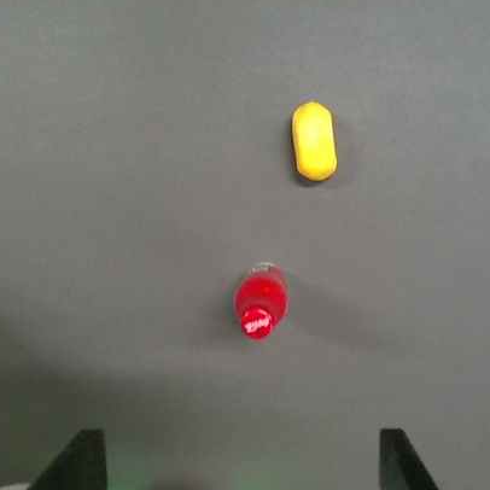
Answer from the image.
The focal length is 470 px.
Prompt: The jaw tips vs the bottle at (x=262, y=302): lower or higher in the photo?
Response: lower

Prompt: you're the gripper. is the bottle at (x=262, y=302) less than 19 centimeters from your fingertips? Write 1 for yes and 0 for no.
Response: 0

